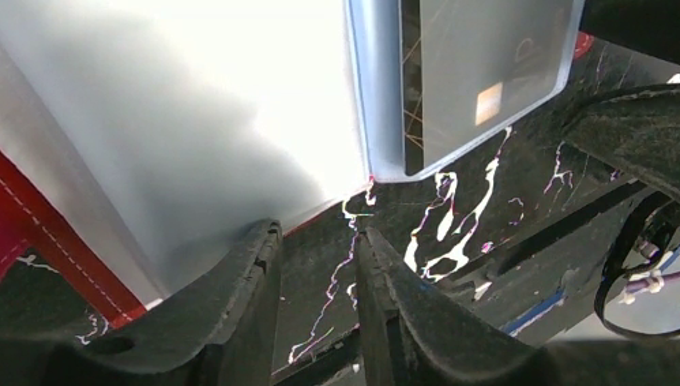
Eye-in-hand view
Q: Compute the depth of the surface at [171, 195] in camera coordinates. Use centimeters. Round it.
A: Approximately 12 centimeters.
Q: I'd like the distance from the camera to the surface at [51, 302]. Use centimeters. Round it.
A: It's 13 centimeters away.
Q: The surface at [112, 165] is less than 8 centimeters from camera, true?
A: No.
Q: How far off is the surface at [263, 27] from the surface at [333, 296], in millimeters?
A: About 114 millimeters apart.
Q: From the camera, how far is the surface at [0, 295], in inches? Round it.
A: The depth is 5 inches.
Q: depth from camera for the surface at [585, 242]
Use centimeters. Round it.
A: Looks like 33 centimeters.
